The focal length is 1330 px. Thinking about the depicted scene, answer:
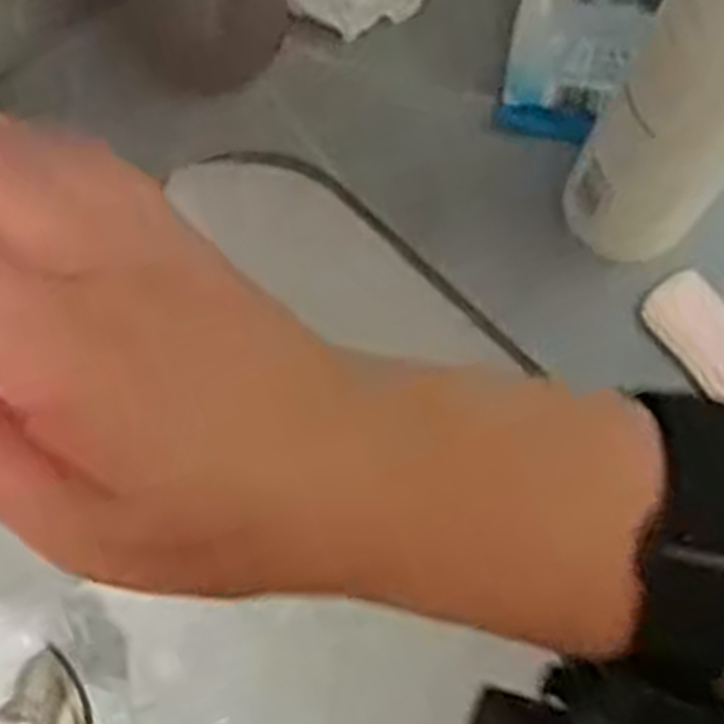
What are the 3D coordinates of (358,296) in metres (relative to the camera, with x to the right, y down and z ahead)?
(-0.002, -0.027, 0.559)

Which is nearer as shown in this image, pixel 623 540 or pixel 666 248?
pixel 623 540

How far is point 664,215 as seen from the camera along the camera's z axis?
1.664 ft

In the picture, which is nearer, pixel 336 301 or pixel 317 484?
pixel 317 484

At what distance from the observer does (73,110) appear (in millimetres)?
541

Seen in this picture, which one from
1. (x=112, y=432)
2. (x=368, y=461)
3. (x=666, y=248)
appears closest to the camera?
(x=112, y=432)

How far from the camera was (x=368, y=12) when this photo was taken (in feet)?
1.825

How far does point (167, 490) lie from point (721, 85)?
9.85 inches

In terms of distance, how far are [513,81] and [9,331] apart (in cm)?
34.0

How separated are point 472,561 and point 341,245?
285 millimetres

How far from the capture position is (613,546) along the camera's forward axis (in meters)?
0.285

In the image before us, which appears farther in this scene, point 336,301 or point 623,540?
point 336,301

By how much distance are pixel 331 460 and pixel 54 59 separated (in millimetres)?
300

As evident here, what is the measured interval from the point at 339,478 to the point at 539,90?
11.91 inches

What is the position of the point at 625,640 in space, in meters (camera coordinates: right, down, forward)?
(0.054, 0.058, 0.282)

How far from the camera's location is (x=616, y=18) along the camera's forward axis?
52.8cm

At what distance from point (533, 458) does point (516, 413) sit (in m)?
0.011

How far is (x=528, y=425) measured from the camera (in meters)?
0.300

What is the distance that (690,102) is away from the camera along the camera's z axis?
1.444 feet

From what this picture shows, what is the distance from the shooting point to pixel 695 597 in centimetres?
28.4

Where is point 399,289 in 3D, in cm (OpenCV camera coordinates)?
(1.6, -3.0, 55.4)

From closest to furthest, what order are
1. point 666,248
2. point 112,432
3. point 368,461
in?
point 112,432
point 368,461
point 666,248

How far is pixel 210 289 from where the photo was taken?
0.954 ft
